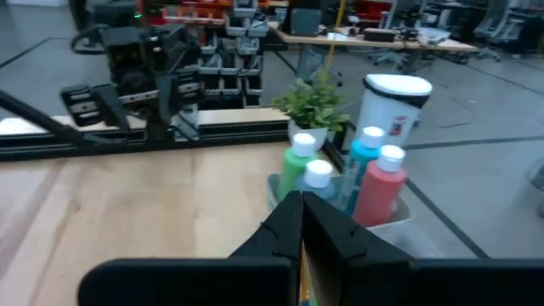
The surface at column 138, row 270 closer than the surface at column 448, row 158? yes
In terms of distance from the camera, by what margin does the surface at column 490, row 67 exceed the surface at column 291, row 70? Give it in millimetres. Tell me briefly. Roughly 1125mm.
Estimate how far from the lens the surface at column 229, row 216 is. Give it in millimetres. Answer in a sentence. It's roughly 459mm from the lens.
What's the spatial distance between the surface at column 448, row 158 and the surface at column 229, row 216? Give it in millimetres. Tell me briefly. Estimated: 2402mm.
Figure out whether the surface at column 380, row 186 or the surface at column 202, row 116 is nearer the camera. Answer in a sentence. That would be the surface at column 380, row 186.
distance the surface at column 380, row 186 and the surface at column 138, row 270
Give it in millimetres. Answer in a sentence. It's about 361mm.
